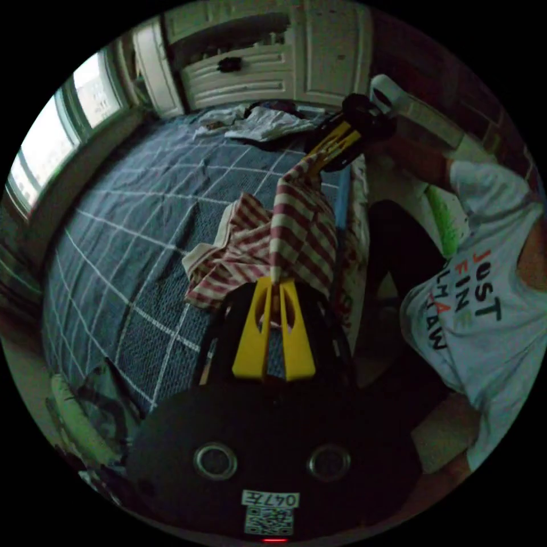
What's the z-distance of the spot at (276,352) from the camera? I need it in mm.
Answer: 257 mm
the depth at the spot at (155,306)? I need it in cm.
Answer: 29.2 cm
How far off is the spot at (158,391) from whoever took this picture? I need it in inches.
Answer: 8.8 in
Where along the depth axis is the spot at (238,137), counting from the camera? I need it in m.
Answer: 0.514 m
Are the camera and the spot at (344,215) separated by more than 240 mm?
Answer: yes
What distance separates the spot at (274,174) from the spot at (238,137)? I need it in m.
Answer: 0.314 m
